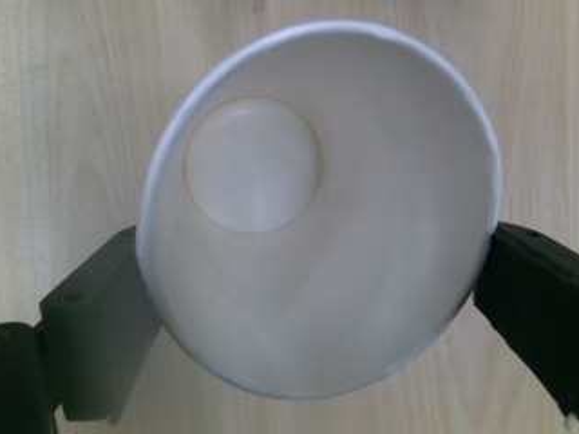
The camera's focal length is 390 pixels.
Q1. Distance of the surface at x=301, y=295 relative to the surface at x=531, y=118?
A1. Straight line: 15 centimeters.

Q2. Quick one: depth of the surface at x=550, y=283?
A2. It's 7 centimeters away.

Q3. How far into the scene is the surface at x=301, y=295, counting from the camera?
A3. 12 centimeters.

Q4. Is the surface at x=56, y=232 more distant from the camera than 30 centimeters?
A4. no

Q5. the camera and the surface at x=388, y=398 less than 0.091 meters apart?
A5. no

